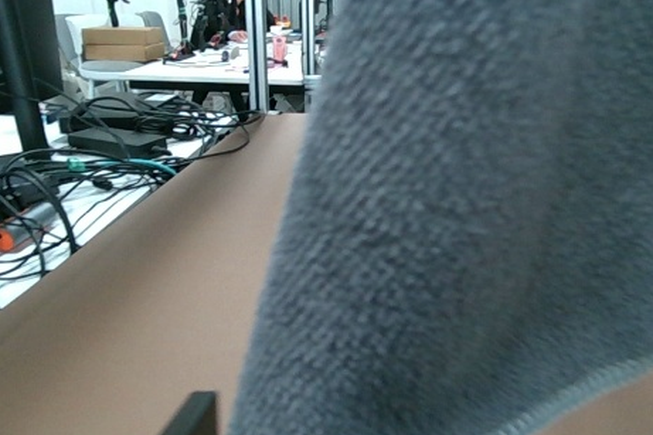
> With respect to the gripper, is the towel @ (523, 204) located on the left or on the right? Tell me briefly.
The side of the gripper that the towel @ (523, 204) is on is the right.
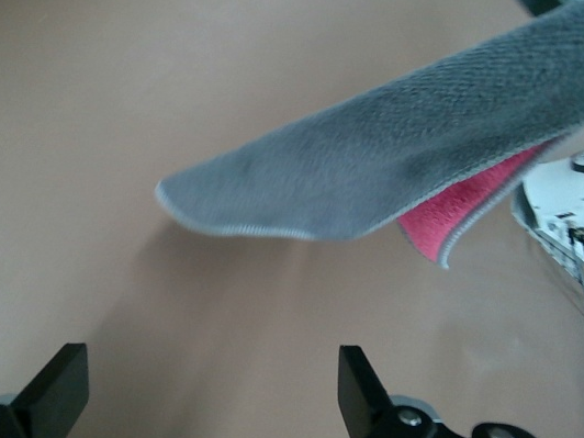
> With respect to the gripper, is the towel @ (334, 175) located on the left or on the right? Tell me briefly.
The side of the gripper that the towel @ (334, 175) is on is the right.
